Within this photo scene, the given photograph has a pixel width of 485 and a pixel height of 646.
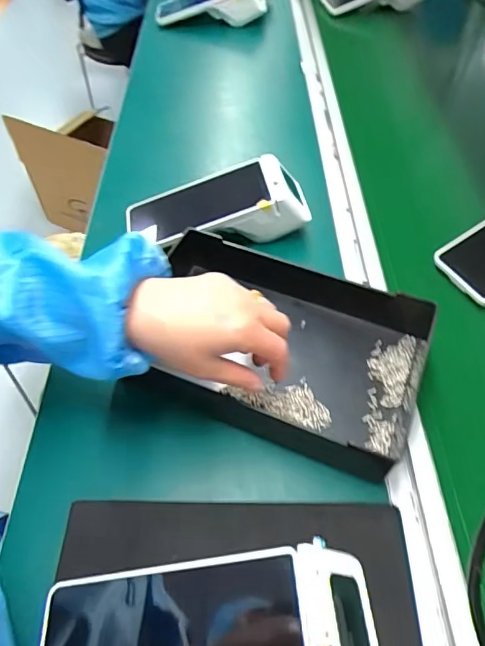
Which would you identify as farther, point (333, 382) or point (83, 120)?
point (83, 120)

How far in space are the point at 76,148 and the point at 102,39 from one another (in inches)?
14.03

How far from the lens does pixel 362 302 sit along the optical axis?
453 millimetres

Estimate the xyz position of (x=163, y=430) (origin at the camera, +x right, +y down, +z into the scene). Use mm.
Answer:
(-70, 95, 413)

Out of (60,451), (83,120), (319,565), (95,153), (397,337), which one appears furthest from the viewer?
(83,120)

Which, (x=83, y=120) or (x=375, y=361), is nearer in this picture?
(x=375, y=361)

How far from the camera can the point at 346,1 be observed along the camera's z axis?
923 millimetres

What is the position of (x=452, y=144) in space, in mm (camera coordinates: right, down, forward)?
(689, -587, 1544)

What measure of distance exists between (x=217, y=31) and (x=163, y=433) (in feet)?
2.768

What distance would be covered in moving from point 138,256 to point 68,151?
3.742 ft

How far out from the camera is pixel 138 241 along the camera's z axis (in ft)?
1.055

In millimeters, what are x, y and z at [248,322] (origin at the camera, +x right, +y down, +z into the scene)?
(4, -1, 322)

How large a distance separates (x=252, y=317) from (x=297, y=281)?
0.153 metres

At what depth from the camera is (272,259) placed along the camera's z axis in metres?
0.460

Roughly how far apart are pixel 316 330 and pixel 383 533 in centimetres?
19.1

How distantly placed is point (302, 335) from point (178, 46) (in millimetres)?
778

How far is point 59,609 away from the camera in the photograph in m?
0.331

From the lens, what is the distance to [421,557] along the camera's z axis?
0.362 meters

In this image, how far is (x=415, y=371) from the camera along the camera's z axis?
43.1 centimetres

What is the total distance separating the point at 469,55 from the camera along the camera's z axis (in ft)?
4.033

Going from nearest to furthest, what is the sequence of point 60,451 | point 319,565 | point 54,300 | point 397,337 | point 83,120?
point 319,565 < point 54,300 < point 60,451 < point 397,337 < point 83,120

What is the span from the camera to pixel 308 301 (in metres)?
0.481
